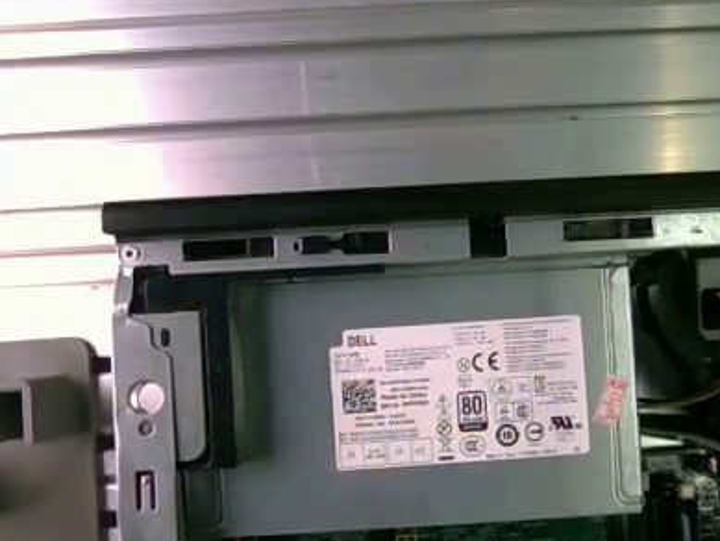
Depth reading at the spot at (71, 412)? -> about 378 millimeters
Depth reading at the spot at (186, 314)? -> about 217 millimeters
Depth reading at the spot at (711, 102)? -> about 378 millimeters
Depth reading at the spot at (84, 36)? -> about 404 millimeters
